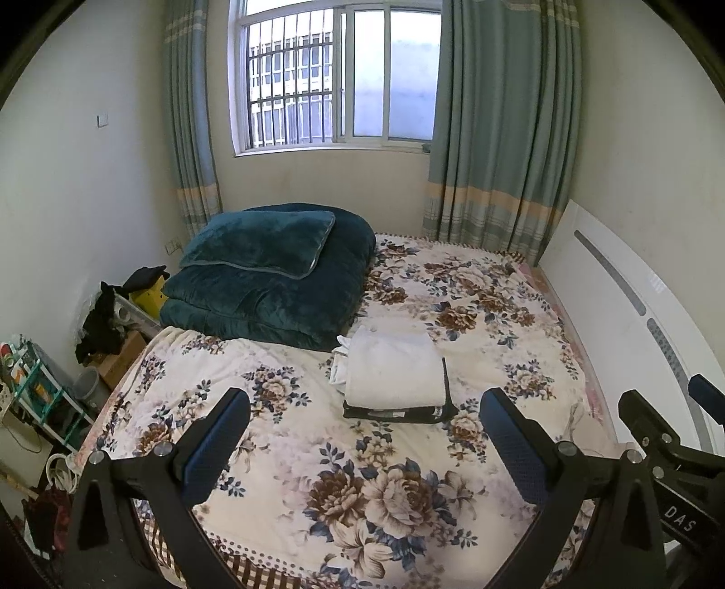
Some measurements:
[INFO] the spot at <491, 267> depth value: 129.8 cm
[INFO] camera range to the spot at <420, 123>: 138.1 cm
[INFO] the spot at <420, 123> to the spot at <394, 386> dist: 151.0 cm
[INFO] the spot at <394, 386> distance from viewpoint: 63.9 cm
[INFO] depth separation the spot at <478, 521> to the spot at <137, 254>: 99.1 cm
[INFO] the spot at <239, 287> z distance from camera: 94.6 cm
